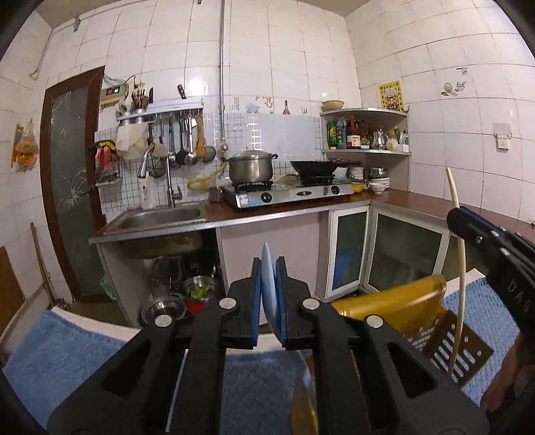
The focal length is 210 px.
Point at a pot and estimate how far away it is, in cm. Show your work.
Position in the image: (251, 166)
Endpoints: (229, 169), (271, 164)
Size in pixels = sqrt((271 - 229)**2 + (169 - 164)**2) = 42 px
Actual size ~ 23.1 cm
Depth = focal length * actual size / size in pixels = 210 * 23.1 / 42 = 115.5 cm
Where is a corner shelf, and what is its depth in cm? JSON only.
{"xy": [368, 151], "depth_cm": 135.6}
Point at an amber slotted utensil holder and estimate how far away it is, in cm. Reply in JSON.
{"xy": [401, 308], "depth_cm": 10.5}
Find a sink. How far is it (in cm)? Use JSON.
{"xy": [161, 216], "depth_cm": 100.5}
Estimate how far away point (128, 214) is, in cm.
105.7
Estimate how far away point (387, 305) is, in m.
0.108
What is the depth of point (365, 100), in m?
1.635
